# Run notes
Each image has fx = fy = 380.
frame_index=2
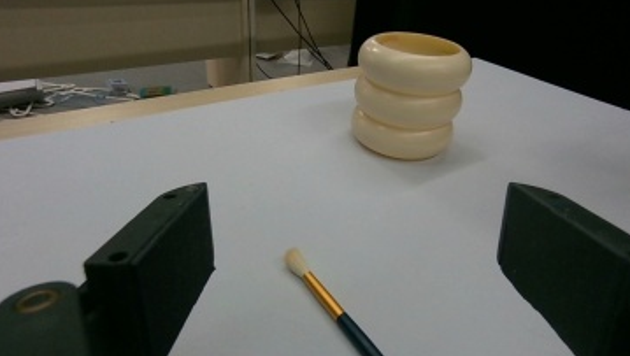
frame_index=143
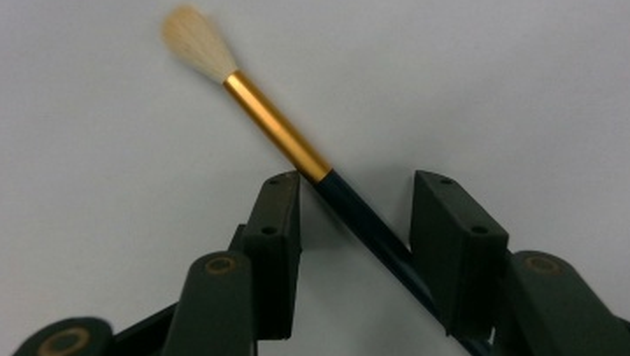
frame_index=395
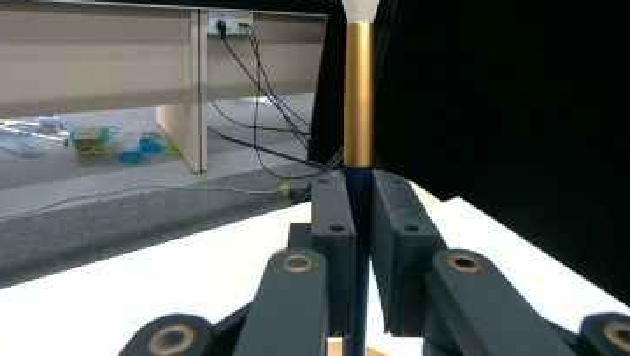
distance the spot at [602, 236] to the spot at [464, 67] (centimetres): 52.7
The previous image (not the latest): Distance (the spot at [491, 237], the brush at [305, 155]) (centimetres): 5.6
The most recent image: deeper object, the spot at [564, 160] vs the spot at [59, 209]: spot at [59, 209]
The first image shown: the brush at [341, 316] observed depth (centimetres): 21.0
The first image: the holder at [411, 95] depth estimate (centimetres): 32.6
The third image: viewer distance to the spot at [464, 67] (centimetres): 102.0
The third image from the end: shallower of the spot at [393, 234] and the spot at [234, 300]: spot at [234, 300]
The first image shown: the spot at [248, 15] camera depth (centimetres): 166.3
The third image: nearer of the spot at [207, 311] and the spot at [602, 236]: spot at [207, 311]
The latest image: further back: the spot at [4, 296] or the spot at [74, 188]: spot at [74, 188]
